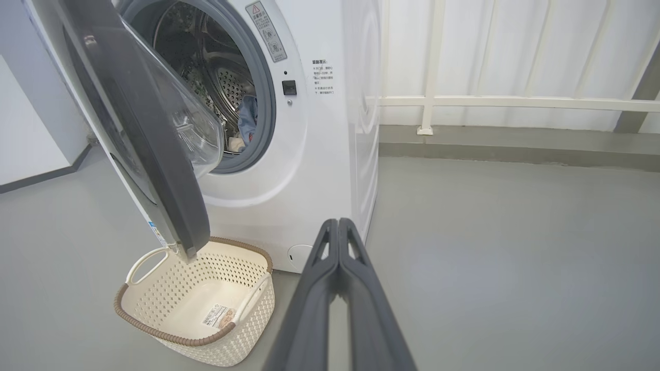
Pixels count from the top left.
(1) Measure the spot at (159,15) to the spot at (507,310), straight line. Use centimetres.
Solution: Roughly 88 centimetres
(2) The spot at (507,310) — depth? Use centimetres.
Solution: Roughly 51 centimetres
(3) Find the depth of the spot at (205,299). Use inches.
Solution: Roughly 24 inches
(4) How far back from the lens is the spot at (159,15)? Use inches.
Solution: Roughly 17 inches
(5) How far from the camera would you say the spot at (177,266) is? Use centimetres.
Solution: Roughly 59 centimetres
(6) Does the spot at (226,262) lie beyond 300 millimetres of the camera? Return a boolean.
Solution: True
